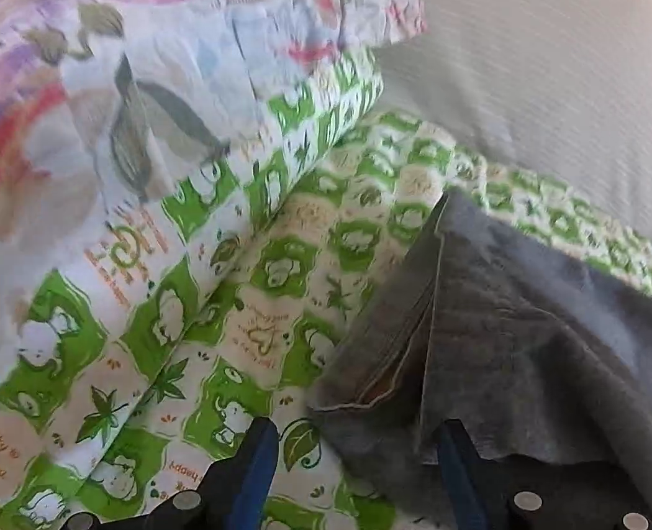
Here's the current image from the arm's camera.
Depth check: which is nearer the camera, the spot at column 500, row 173 or the green-and-white sheet at column 262, row 380? The green-and-white sheet at column 262, row 380.
Depth check: which is nearer the camera, the spot at column 212, row 260 or the white backrest at column 610, row 63? The spot at column 212, row 260.
Depth check: which is nearer the camera, the spot at column 425, row 505 or the spot at column 99, row 371? The spot at column 99, row 371.
Depth check: which is nearer the camera, the spot at column 620, row 271 or the spot at column 123, row 86? The spot at column 123, row 86.
what is distance of the spot at column 284, row 375 to the camera
Round it. Write numbers in words. Eighteen centimetres.
